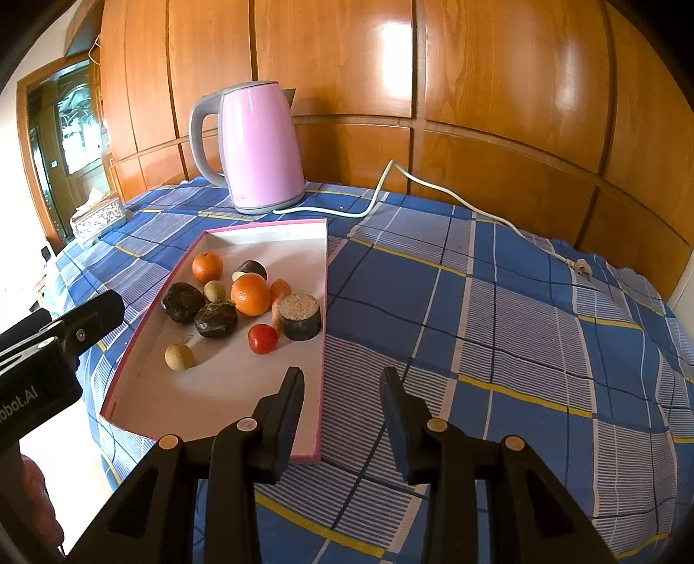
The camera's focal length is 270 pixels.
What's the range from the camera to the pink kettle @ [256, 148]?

37.3 centimetres

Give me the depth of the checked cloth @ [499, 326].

25.4 centimetres

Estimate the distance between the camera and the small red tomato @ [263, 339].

21.1 centimetres

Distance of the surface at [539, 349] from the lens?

22.7 centimetres

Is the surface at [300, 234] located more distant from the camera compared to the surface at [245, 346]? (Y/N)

Y

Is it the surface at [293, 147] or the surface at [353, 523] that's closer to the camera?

the surface at [353, 523]

